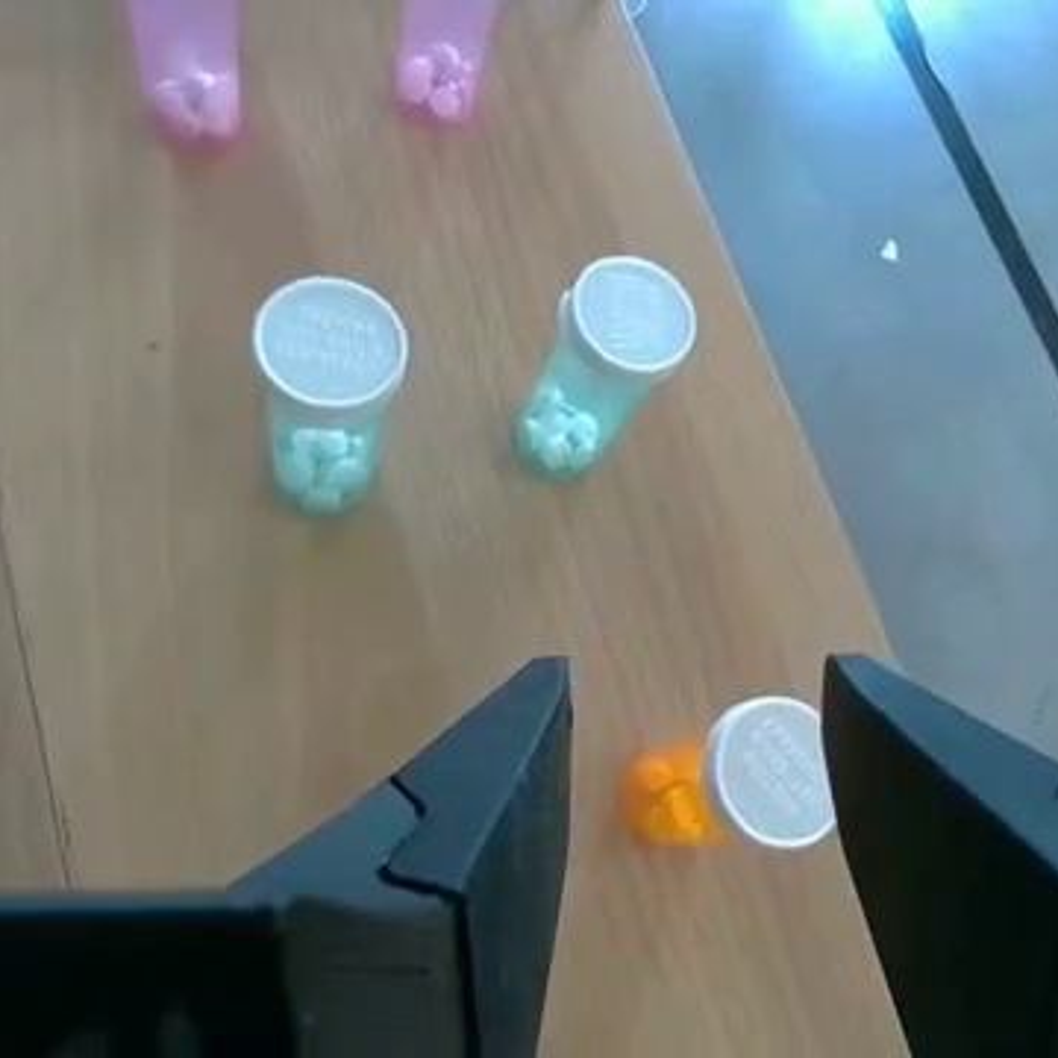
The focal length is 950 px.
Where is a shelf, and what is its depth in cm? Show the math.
Position in the image: (486, 589)
Edges: (22, 602), (806, 447)
Size in pixels = √((806 - 22)² + (602 - 447)²) = 799 px
Actual size ≈ 19.4 cm
Depth = focal length × actual size / size in pixels = 950 × 19.4 / 799 = 23.1 cm
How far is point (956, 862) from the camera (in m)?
0.074
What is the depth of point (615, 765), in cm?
22.1
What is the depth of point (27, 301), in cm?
21.3
